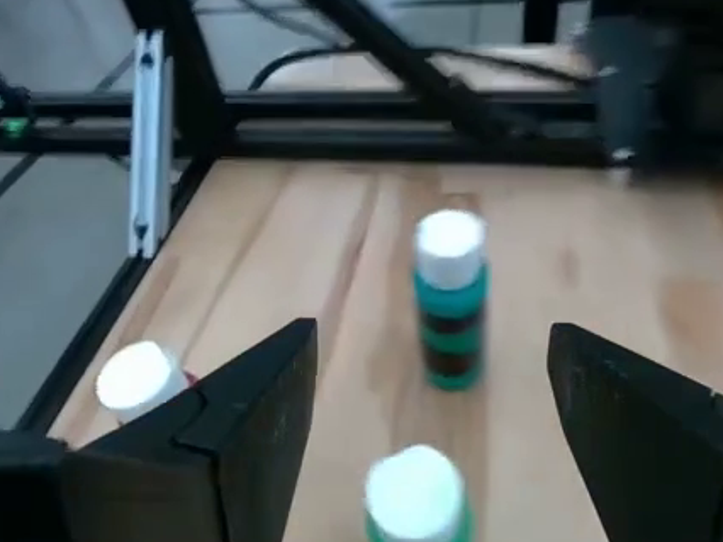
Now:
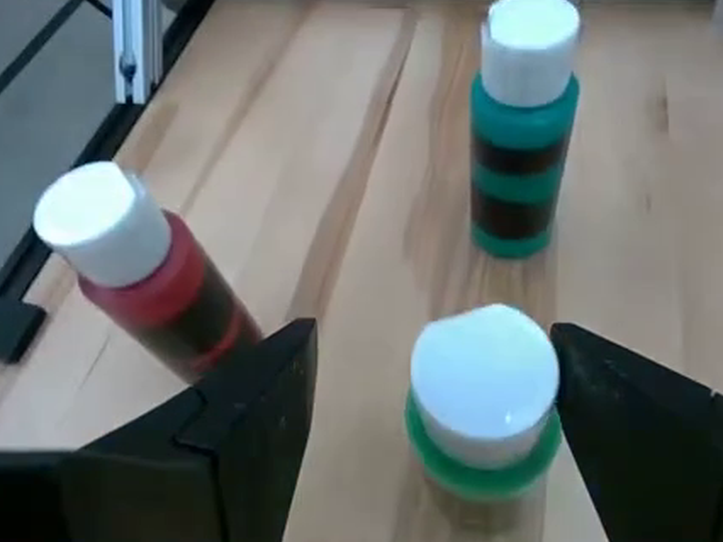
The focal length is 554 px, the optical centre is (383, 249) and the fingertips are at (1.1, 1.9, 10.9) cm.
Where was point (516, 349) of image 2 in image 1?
[434, 478]
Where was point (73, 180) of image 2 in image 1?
[125, 359]
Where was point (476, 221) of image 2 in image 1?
[424, 362]
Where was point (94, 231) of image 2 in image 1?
[141, 398]
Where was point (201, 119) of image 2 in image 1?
[200, 270]
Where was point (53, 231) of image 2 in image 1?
[109, 398]
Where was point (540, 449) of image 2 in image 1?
out of view
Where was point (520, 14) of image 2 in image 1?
[440, 229]
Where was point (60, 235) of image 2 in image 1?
[115, 401]
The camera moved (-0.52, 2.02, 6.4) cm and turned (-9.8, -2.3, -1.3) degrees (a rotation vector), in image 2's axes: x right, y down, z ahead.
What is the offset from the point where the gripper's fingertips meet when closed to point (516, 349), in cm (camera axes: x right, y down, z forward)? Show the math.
Match in image 1: (434, 478)
Lens distortion: small
Without the rotation = (434, 478) rotated by (9.8, 2.3, 1.3) degrees = (449, 375)
Disparity in x = 449 - 516 = -67 px
Pixels from centre = 449 - 383 = 66 px
Depth = (focal length · move right - pixels from centre · move ahead) / disparity = (554 · (-0.52) - 66 · 6.4) / (-67) = (-288.08 - 422.4) / (-67) = -710.48 / (-67) = 10.6 cm
Right of the camera = (x - centre x) · depth / focal length = (516 - 383) · 10.6 / 554 = 2.5 cm
Down from the camera = (y - centre y) · depth / focal length = (349 - 249) · 10.6 / 554 = 1.9 cm
Offset = (right, down, depth) - fingertips = (2.5, 1.9, 10.6) - (1.1, 1.9, 10.9) = (1.4, 0.0, -0.3) cm
Between the fingers? yes
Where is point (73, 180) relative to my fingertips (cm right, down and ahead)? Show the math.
Match in image 1: (125, 359)
Lens distortion: small
Without the rotation = (125, 359) rotated by (9.8, 2.3, 1.3) degrees = (155, 256)
Disparity in x = 155 - 73 = 82 px
Pixels from centre = 155 - 383 = -228 px
Depth = (focal length · move right - pixels from centre · move ahead) / disparity = (554 · (-0.52) - (-228) · 6.4) / 82 = (-288.08 - (-1459.2)) / 82 = 1171.12 / 82 = 14.3 cm
Right of the camera = (x - centre x) · depth / focal length = (73 - 383) · 14.3 / 554 = -8.0 cm
Down from the camera = (y - centre y) · depth / focal length = (180 - 249) · 14.3 / 554 = -1.8 cm
Offset = (right, down, depth) - fingertips = (-8.0, -1.8, 14.3) - (1.1, 1.9, 10.9) = (-9.1, -3.7, 3.4) cm
Between the fingers? no
